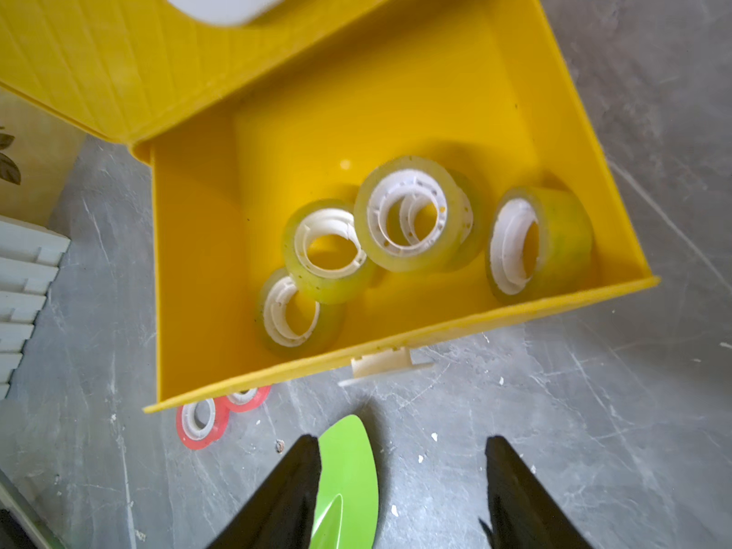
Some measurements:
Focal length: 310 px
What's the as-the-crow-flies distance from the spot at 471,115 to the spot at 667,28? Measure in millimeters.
187 millimeters.
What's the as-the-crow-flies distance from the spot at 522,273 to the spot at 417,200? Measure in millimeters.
57 millimeters.
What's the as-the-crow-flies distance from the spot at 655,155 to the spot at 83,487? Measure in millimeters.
565 millimeters.
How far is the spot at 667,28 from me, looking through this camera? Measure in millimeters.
204 millimeters.
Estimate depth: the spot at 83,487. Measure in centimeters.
33 centimeters.
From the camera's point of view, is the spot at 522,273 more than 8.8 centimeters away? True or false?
True.
